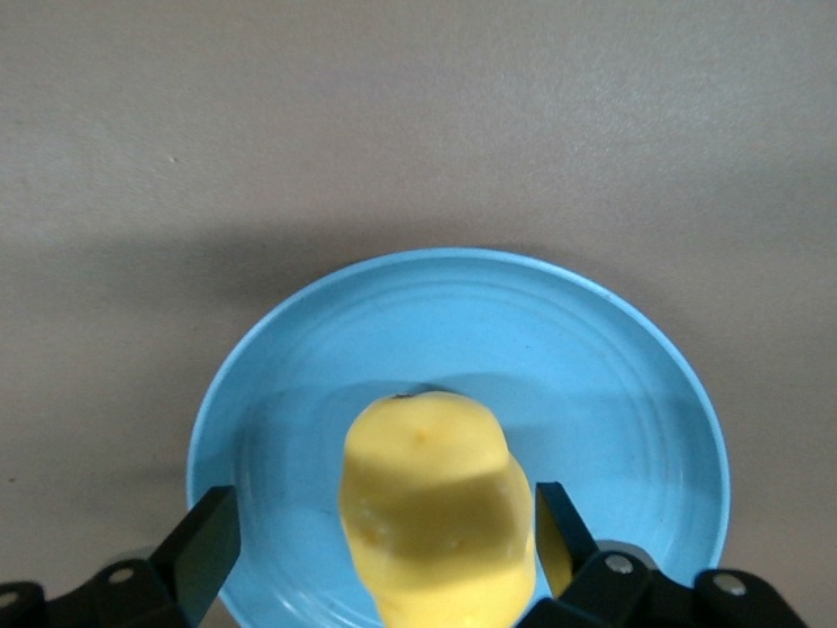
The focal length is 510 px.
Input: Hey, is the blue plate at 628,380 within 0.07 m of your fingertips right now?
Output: No
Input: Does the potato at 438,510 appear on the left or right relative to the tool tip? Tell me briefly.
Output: Relative to the end effector, the potato at 438,510 falls on the right.
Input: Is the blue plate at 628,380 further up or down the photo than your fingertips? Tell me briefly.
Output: In the photo, the blue plate at 628,380 appears further up.
